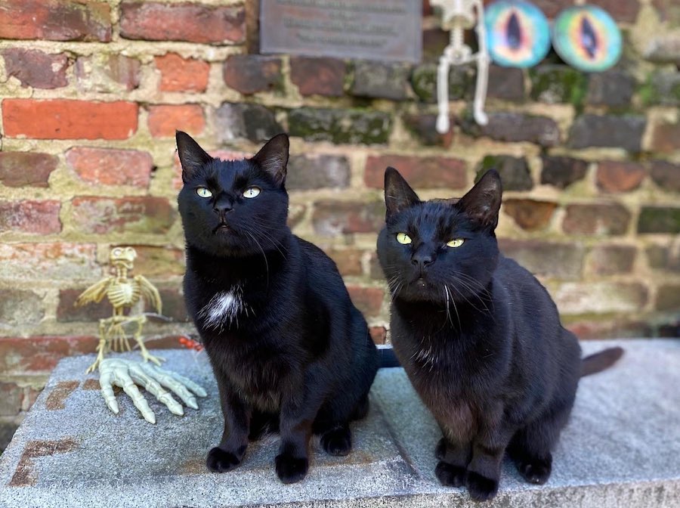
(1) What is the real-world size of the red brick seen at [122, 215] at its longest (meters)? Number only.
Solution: 0.18
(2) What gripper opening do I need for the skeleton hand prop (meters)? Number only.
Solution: 0.08
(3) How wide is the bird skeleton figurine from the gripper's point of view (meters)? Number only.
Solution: 0.14
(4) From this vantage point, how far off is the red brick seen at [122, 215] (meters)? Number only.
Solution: 1.44
